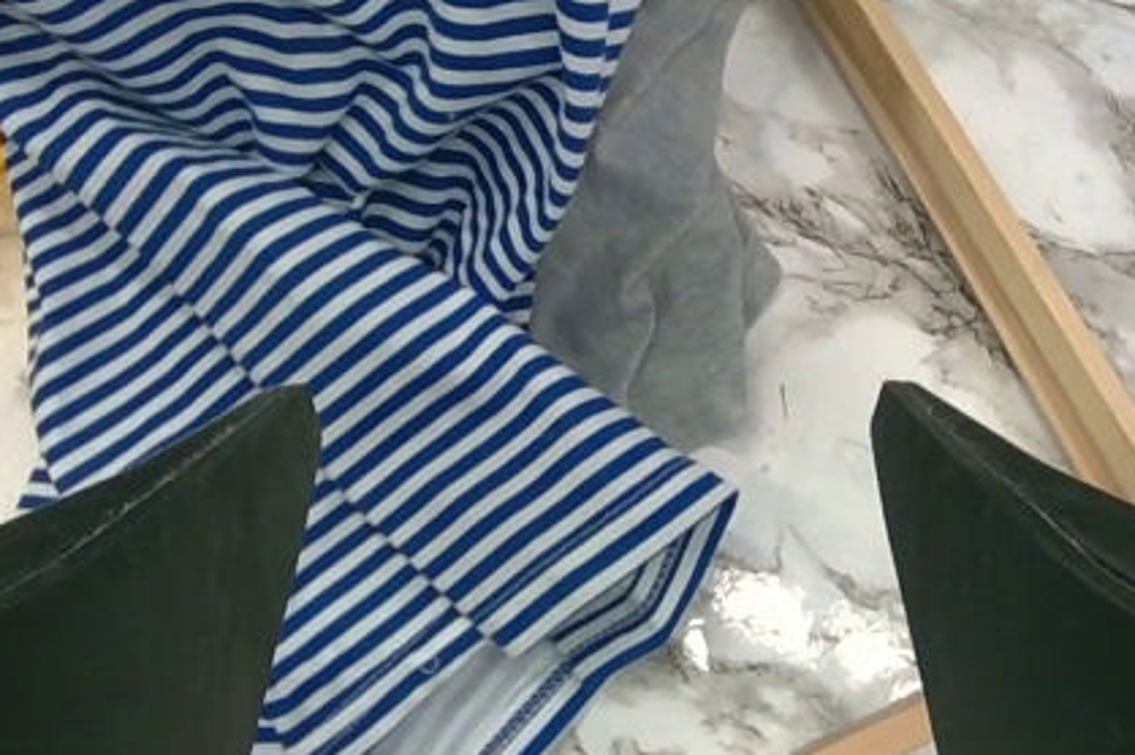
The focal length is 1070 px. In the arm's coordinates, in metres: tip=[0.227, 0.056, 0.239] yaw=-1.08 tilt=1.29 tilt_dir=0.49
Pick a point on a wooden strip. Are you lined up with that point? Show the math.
Wooden strip: at (978, 240)
Spot straight below the gripper: (621, 595)
Offset right in the image ≈ 0.127 m
Offset up in the image ≈ 0.118 m
Image right, in the arm's axes = (cos(yaw), sin(yaw)) = (cos(-1.08), sin(-1.08)) = (0.471, -0.882)
Image up, in the arm's axes = (-sin(yaw), cos(yaw)) = (0.882, 0.471)
Move = offset right × image right + offset up × image up = 0.127 × (0.471, -0.882) + 0.118 × (0.882, 0.471) = (0.164, -0.056) m
Target = tip + move = (0.227, 0.056) + (0.164, -0.056) = (0.391, 0.000) m
Length of the move = √(0.164² + (-0.056)²) = 0.173 m
Lined up (within 0.02 m)? 0.173 ≥ 0.02, so no
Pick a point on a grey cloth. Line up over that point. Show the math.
Grey cloth: at (701, 158)
Spot straight below the gripper: (621, 595)
Offset right in the image ≈ 0.030 m
Offset up in the image ≈ 0.150 m
Image right, in the arm's axes = (cos(yaw), sin(yaw)) = (cos(-1.08), sin(-1.08)) = (0.471, -0.882)
Image up, in the arm's axes = (-sin(yaw), cos(yaw)) = (0.882, 0.471)
Move = offset right × image right + offset up × image up = 0.030 × (0.471, -0.882) + 0.150 × (0.882, 0.471) = (0.146, 0.044) m
Target = tip + move = (0.227, 0.056) + (0.146, 0.044) = (0.373, 0.100) m
Length of the move = √(0.146² + 0.044²) = 0.152 m
Already lined up (within 0.02 m)? 0.152 ≥ 0.02, so no
